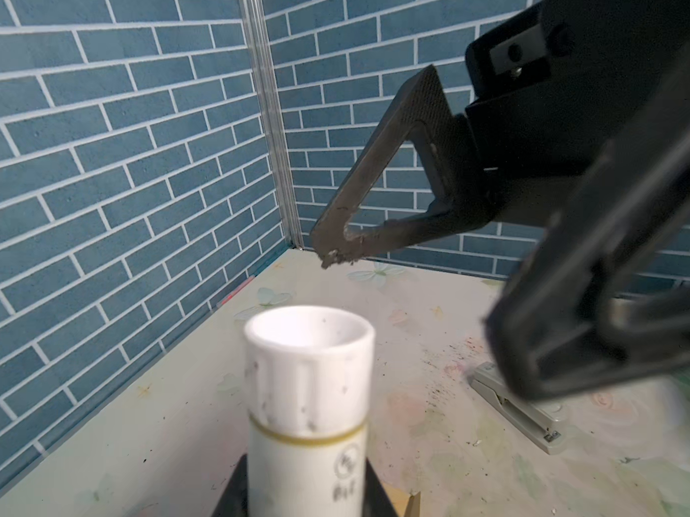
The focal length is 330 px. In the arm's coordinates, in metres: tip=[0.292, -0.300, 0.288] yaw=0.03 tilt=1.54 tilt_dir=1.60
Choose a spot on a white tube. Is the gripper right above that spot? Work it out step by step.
White tube: at (308, 376)
Where the gripper would land: (296, 467)
Offset right in the image ≈ 0.009 m
Offset up in the image ≈ -0.017 m, ignoring height (the point only appears above the landing spot because of the viewpoint)
Image right, in the arm's axes = (cos(yaw), sin(yaw)) = (cos(0.03), sin(0.03)) = (1.000, 0.030)
Image up, in the arm's axes = (-sin(yaw), cos(yaw)) = (-0.030, 1.000)
Move = offset right × image right + offset up × image up = 0.009 × (1.000, 0.030) + (-0.017) × (-0.030, 1.000) = (0.010, -0.017) m
Goal = tip + move = (0.292, -0.300) + (0.010, -0.017) = (0.302, -0.317) m
Length of the move = √(0.010² + (-0.017)²) = 0.01972 m
Lined up (within 0.02 m)? 0.01972 < 0.02, so yes
